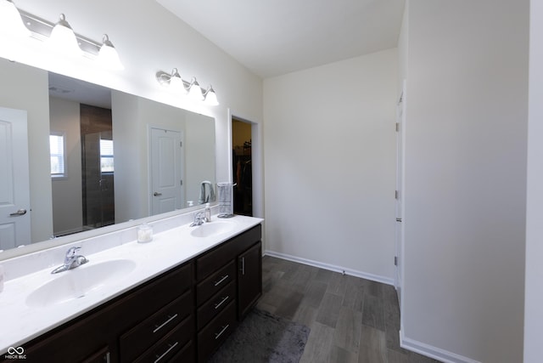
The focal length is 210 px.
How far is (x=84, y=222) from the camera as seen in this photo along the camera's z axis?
1.31m

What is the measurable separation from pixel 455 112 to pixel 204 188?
7.16 ft

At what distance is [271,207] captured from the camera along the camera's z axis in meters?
3.23

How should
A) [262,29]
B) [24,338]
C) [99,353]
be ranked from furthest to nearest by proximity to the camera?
[262,29] > [99,353] > [24,338]

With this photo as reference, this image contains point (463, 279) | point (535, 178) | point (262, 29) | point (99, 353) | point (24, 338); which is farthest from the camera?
point (262, 29)

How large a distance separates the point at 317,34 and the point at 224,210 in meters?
2.08

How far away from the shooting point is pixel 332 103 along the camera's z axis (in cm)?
270

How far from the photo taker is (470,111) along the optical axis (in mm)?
1388

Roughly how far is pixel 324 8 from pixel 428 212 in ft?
6.10

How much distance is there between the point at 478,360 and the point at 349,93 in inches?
104

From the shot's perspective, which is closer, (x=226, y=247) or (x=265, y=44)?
(x=226, y=247)

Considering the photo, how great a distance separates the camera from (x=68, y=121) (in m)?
1.25

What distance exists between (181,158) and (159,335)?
1.37m

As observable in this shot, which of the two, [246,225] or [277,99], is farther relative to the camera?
[277,99]

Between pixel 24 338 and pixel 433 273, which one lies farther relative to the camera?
pixel 433 273

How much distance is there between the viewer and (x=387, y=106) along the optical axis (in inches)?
94.1

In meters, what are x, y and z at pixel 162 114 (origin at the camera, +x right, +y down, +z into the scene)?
(-0.93, -0.57, 1.78)

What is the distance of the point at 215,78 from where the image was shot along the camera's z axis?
2283 millimetres

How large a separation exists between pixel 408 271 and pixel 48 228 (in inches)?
93.4

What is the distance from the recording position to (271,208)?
3.23 meters

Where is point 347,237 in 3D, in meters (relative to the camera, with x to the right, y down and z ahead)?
(0.99, 0.73, 2.70)

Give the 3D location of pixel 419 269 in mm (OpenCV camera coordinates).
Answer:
(1110, 661, 1556)

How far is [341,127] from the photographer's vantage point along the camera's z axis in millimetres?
2654
